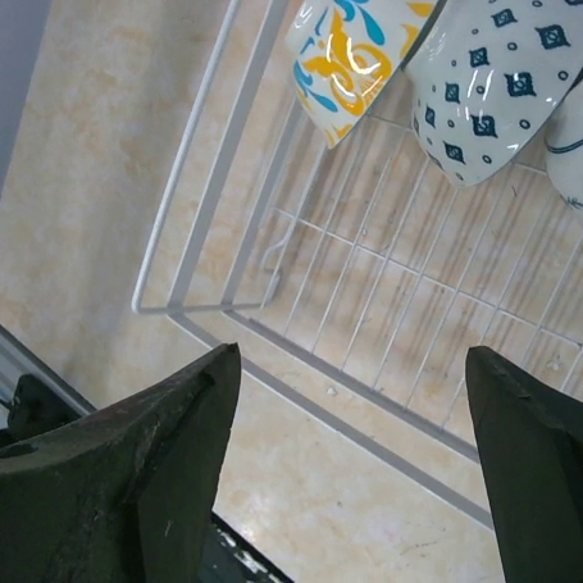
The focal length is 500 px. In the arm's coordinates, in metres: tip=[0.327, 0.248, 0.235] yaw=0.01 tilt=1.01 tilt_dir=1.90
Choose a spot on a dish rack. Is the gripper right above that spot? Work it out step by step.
Dish rack: pixel (373, 269)
Spot straight below the gripper: (497, 327)
Gap right in the image: about -0.095 m
Gap up in the image: about 0.042 m
Image right, in the arm's axes = (cos(yaw), sin(yaw)) = (cos(0.01), sin(0.01)) = (1.000, 0.010)
Image up, in the arm's axes = (-sin(yaw), cos(yaw)) = (-0.010, 1.000)
Move = gap right * image right + gap up * image up = -0.095 * (1.000, 0.010) + 0.042 * (-0.010, 1.000) = (-0.095, 0.041) m
Target = tip + move = (0.327, 0.248) + (-0.095, 0.041) = (0.232, 0.289) m
Length of the move = sqrt((-0.095)^2 + 0.041^2) = 0.103 m
Lined up (within 0.02 m)? 0.103 >= 0.02, so no
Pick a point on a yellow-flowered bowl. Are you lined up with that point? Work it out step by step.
Yellow-flowered bowl: pixel (359, 22)
Spot straight below the gripper: (497, 327)
Gap right in the image: about -0.037 m
Gap up in the image: about 0.150 m
Image right, in the arm's axes = (cos(yaw), sin(yaw)) = (cos(0.01), sin(0.01)) = (1.000, 0.010)
Image up, in the arm's axes = (-sin(yaw), cos(yaw)) = (-0.010, 1.000)
Move = gap right * image right + gap up * image up = -0.037 * (1.000, 0.010) + 0.150 * (-0.010, 1.000) = (-0.038, 0.150) m
Target = tip + move = (0.327, 0.248) + (-0.038, 0.150) = (0.289, 0.398) m
Length of the move = sqrt((-0.038)^2 + 0.150^2) = 0.155 m
Lined up (within 0.02 m)? 0.155 >= 0.02, so no
